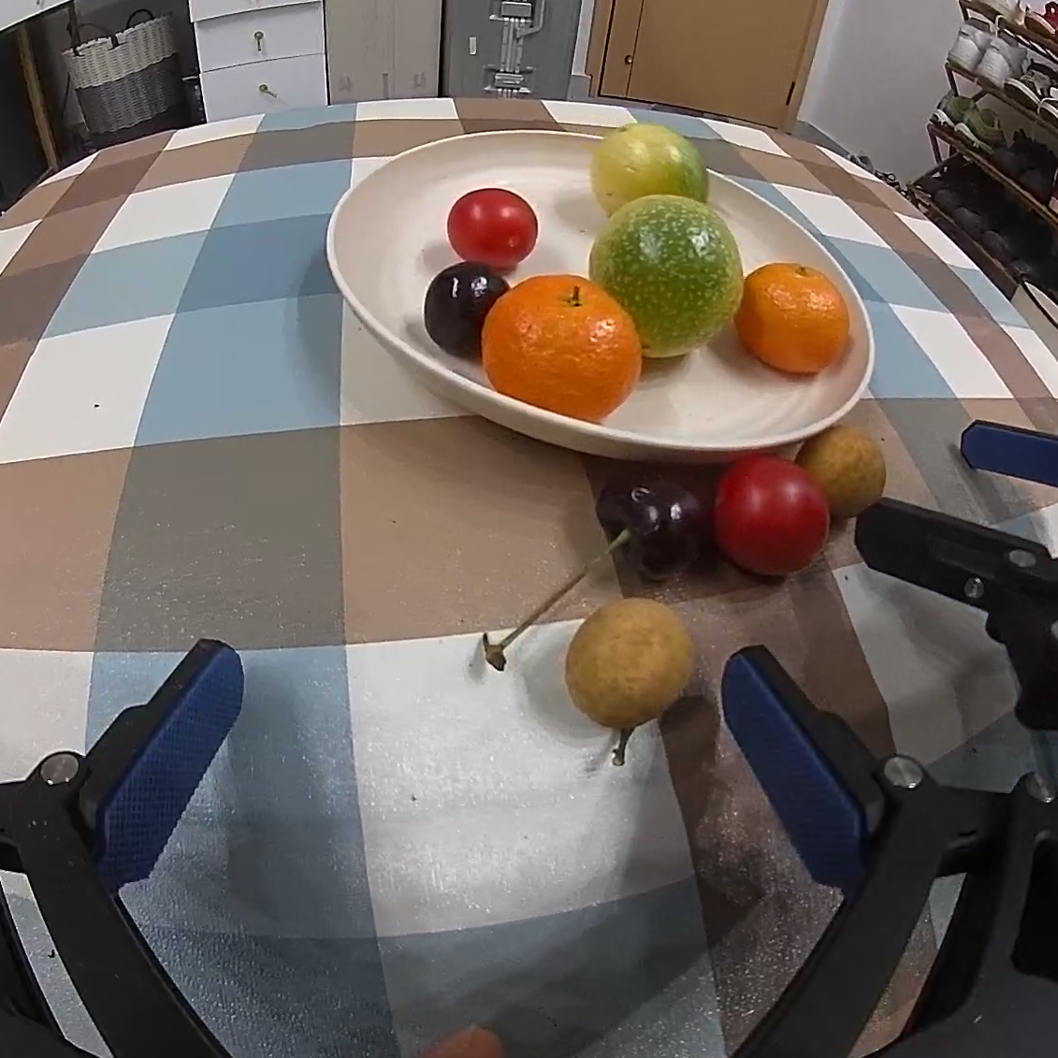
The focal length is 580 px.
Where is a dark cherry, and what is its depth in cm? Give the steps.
Location: (462, 293)
Endpoints: (440, 347), (479, 262)
Size in the image = sqrt((479 - 440)^2 + (347 - 262)^2) = 94 px
Actual size ≈ 2.8 cm
Distance = focal length * actual size / size in the image = 580 * 2.8 / 94 = 17.3 cm
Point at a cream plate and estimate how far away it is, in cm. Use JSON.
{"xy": [712, 402], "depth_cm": 17.3}
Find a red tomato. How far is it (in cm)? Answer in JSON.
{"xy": [488, 225], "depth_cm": 18.5}
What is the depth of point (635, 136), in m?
0.202
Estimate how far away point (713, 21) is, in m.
1.740
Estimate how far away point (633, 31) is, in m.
1.794
